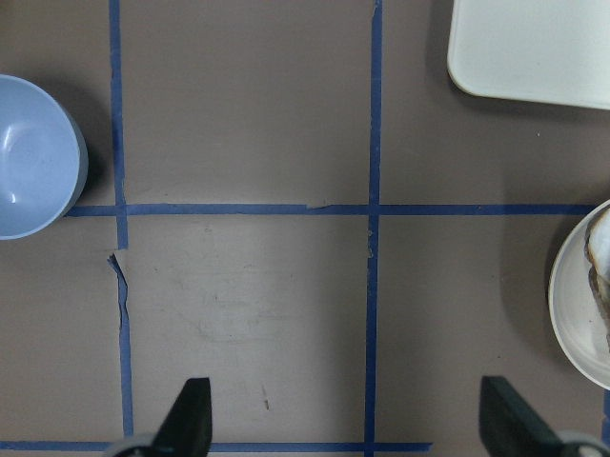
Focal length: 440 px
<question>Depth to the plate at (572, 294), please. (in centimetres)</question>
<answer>42.3 cm</answer>
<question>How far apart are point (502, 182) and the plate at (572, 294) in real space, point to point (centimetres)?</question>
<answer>12.7 cm</answer>
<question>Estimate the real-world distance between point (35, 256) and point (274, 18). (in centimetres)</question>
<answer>31.8 cm</answer>
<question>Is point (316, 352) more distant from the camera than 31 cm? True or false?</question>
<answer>true</answer>
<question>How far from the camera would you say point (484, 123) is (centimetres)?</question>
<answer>41.4 cm</answer>
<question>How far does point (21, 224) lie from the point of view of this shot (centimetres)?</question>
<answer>38.8 cm</answer>
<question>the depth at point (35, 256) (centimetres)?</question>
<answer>42.2 cm</answer>
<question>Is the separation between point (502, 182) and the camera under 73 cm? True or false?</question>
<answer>true</answer>
